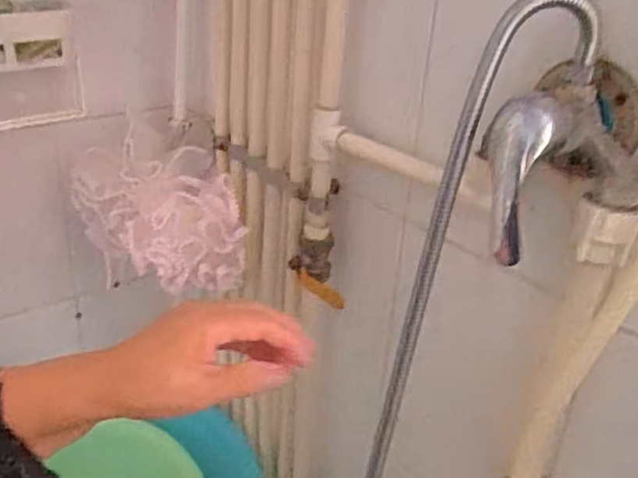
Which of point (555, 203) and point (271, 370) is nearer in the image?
point (271, 370)

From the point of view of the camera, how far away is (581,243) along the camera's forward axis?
441mm

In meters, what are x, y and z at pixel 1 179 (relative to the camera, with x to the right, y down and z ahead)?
(-0.482, -0.090, 0.873)

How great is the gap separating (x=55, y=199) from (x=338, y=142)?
1.738ft

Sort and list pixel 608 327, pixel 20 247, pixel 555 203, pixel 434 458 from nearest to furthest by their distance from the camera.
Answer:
1. pixel 608 327
2. pixel 555 203
3. pixel 434 458
4. pixel 20 247

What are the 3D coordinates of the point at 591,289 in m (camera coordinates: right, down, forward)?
(0.195, 0.036, 0.461)

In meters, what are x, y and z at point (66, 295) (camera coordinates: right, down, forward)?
(-0.419, 0.094, 0.973)

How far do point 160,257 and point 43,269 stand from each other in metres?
0.339

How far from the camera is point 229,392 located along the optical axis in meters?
0.395

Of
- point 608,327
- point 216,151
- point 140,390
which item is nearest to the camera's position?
point 140,390

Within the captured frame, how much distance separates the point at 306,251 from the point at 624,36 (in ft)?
1.233

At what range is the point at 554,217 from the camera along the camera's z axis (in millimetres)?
507

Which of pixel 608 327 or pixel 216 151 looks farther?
pixel 216 151

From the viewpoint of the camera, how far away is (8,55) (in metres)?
0.680

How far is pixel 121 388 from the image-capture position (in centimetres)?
37.2

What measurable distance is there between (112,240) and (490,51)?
58.8 cm

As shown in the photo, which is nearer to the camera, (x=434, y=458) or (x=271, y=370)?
(x=271, y=370)

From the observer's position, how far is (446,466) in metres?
0.699

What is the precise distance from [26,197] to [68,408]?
62.4cm

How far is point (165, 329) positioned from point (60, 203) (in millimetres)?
618

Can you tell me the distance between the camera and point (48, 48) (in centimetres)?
69.4

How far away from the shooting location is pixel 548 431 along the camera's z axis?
0.525 m

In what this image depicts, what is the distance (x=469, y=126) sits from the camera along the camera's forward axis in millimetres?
437
